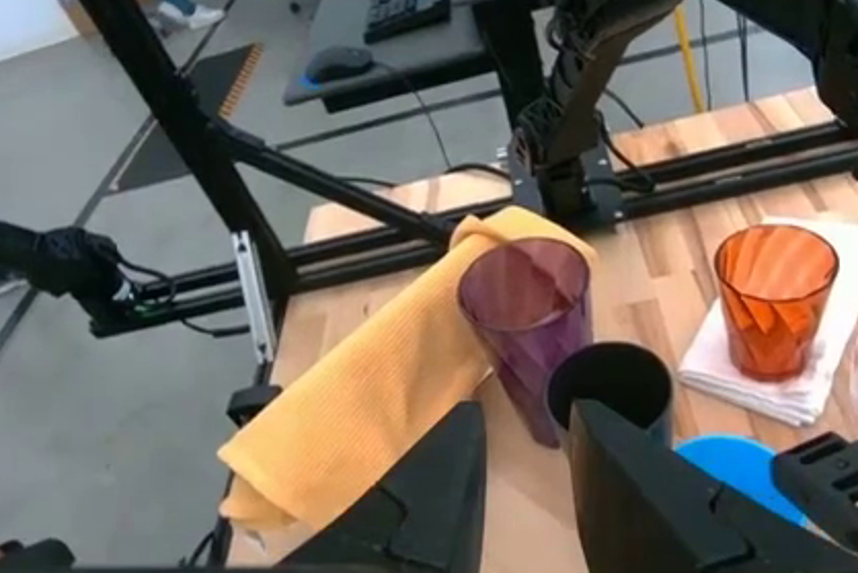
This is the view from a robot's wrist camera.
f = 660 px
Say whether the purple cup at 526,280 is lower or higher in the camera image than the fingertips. Higher
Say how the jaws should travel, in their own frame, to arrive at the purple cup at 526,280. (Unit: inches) Right 1.2 inches; down 4.0 inches; forward 15.7 inches
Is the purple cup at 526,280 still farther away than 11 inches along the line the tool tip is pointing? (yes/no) Yes
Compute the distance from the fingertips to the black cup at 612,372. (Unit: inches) 13.2 inches
